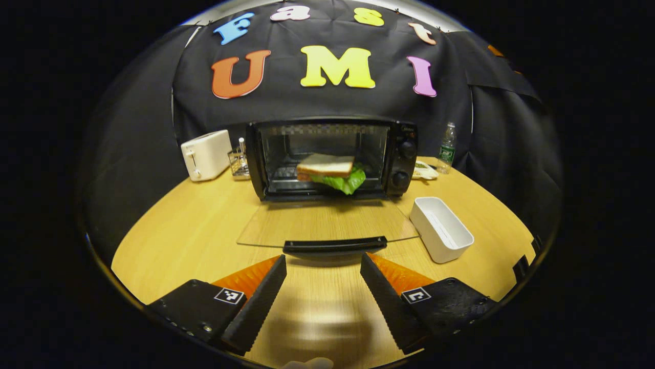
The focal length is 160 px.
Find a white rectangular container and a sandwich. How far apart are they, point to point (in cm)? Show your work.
White rectangular container: pixel (446, 237), depth ≈ 21.7 cm
Sandwich: pixel (333, 170), depth ≈ 30.0 cm
Gap in the image plane ≈ 24.1 cm
Depth gap = 30.0 - 21.7 = 8.3 cm
Total distance = √(gap in the image plane² + depth gap²) = √(24.1² + 8.3²) = 25.5 cm
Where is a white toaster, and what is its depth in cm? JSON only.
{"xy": [205, 150], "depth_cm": 38.2}
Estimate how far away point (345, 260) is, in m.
0.206
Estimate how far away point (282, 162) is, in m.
0.407
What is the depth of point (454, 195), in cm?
34.2
